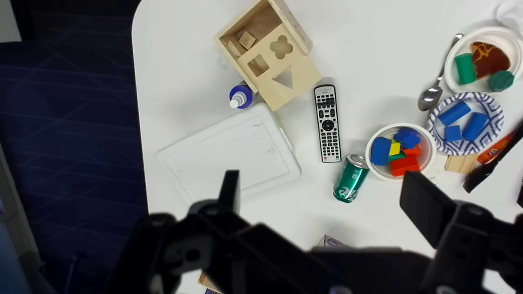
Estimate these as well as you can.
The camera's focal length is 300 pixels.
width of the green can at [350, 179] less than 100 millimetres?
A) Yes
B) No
A
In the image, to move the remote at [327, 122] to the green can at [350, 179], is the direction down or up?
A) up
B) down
B
